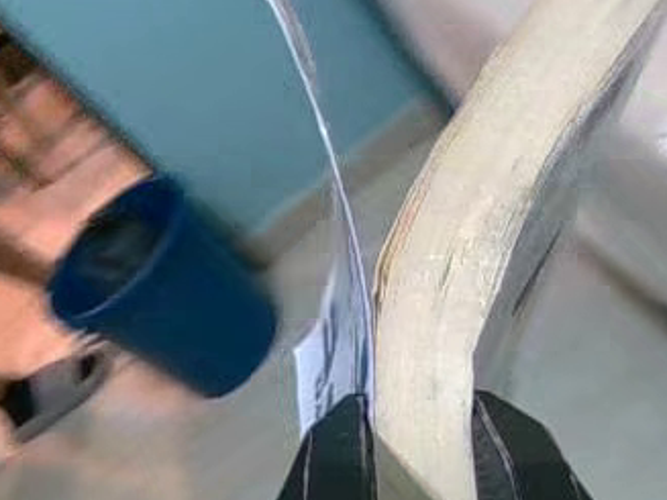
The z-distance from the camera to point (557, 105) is 4.8 inches.
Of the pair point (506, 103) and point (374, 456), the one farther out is point (506, 103).
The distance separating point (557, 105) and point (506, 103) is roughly 0.3 inches.
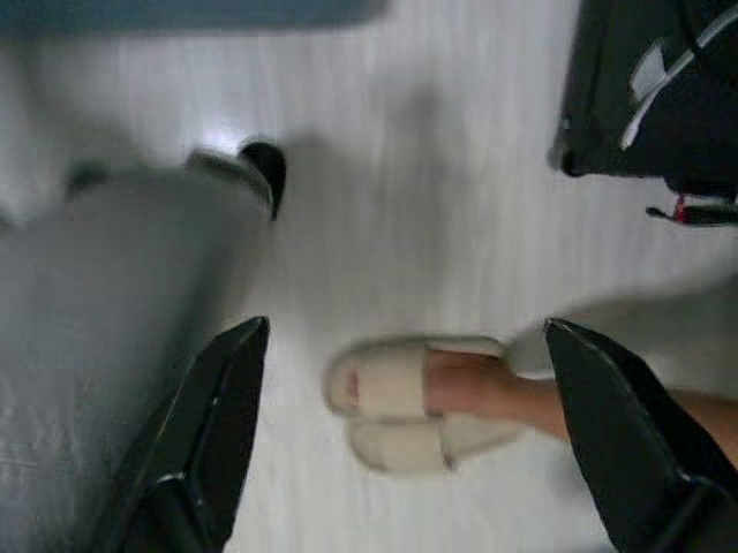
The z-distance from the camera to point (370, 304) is 24.9 inches.
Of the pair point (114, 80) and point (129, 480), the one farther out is point (114, 80).
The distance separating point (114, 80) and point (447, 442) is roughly 23.7 inches.
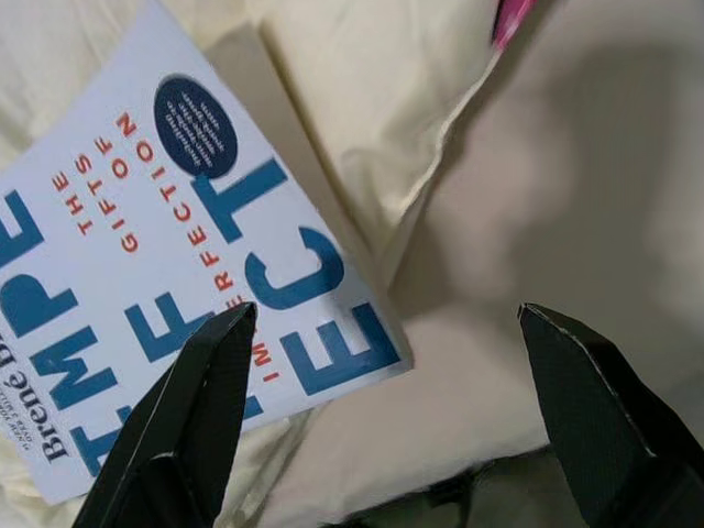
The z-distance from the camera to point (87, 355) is 8.2 inches.
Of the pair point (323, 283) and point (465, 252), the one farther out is point (465, 252).
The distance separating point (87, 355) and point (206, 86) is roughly 5.3 inches.
